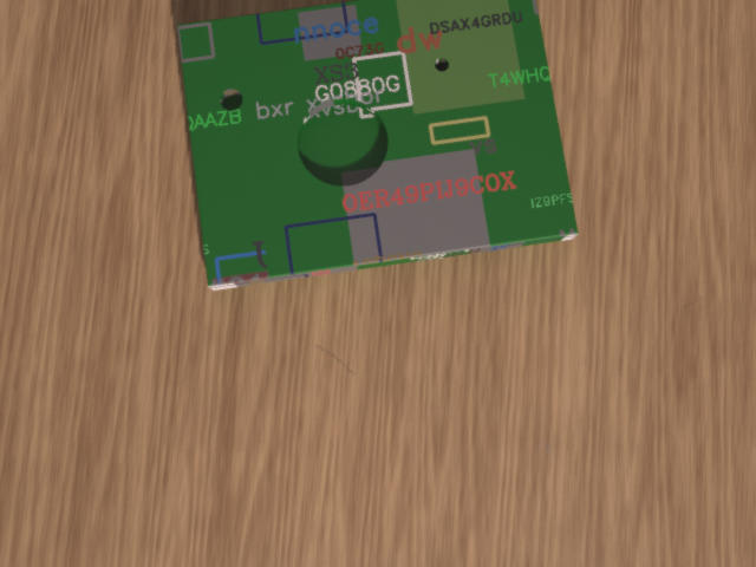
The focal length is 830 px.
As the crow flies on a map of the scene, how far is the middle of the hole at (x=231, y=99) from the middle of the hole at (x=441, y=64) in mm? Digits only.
63
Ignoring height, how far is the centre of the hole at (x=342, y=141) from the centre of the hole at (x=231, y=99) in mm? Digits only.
35
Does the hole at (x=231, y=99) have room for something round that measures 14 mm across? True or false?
False
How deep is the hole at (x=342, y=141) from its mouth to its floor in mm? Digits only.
5
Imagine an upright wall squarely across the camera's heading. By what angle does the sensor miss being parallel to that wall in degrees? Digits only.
82
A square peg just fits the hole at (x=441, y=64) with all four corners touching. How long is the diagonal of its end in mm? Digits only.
4
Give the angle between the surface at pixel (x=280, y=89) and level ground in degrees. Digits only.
0
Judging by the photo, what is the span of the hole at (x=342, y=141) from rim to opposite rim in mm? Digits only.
27
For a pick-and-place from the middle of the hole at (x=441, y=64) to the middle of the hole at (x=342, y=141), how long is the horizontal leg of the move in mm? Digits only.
38
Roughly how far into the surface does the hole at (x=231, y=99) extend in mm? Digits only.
5
